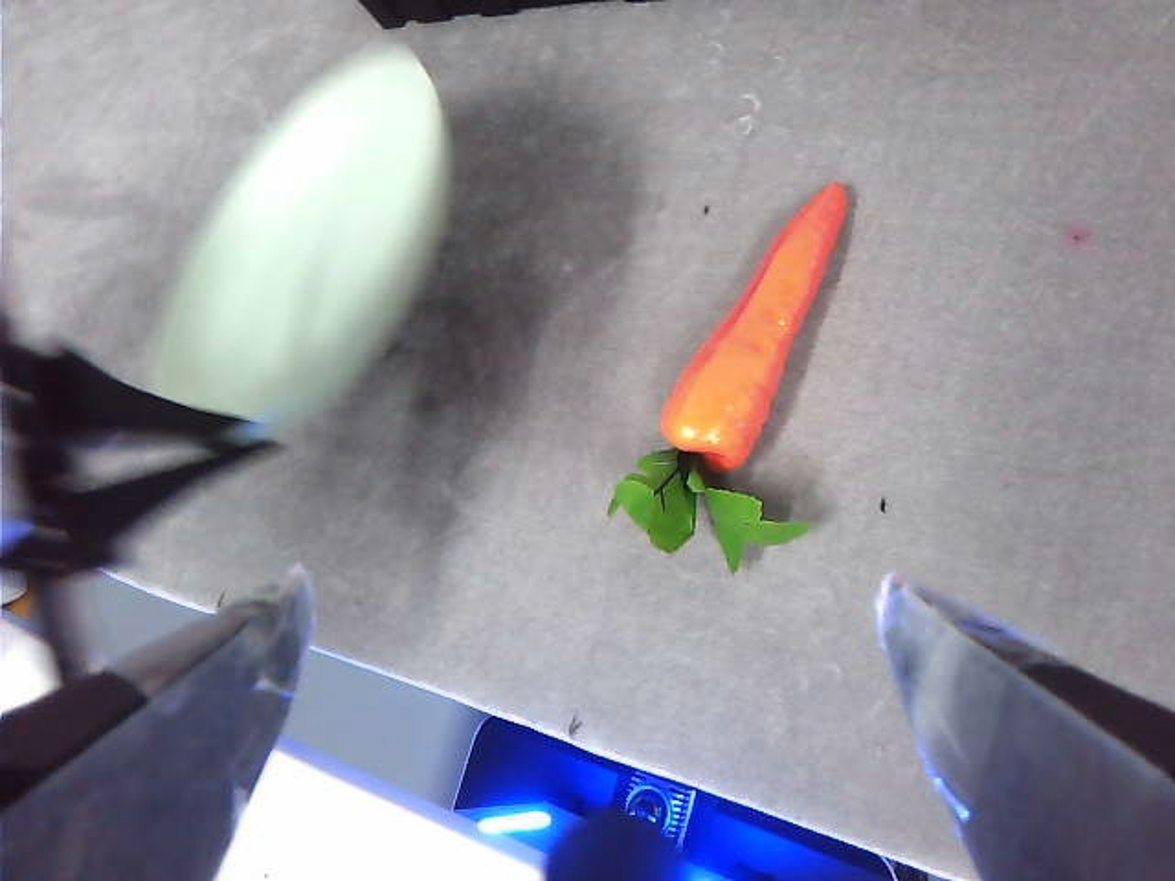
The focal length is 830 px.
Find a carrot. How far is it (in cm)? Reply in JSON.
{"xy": [716, 412], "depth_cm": 34.0}
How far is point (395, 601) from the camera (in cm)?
41.5
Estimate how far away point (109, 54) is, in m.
0.632
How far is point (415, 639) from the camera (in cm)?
40.5
